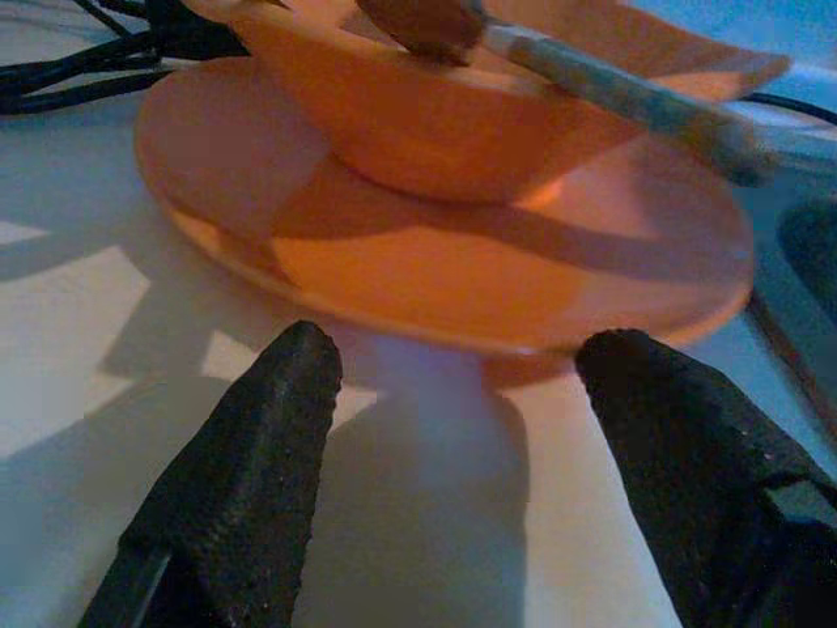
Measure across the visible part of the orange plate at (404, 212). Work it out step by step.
Physical span: about 18.6 cm
Edges: (139, 161), (751, 280)
Apparent span = sqrt((751 - 139)^2 + (280 - 161)^2) = 623 px
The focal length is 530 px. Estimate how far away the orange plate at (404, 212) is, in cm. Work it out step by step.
Distance from the camera = focal length * physical span / apparent span = 530 * 18.6 / 623 = 15.8 cm
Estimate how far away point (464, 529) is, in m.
0.098
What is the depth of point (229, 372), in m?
0.116
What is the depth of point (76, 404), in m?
0.106
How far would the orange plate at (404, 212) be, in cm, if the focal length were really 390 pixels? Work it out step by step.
Distance from the camera = focal length * physical span / apparent span = 390 * 18.6 / 623 = 11.6 cm
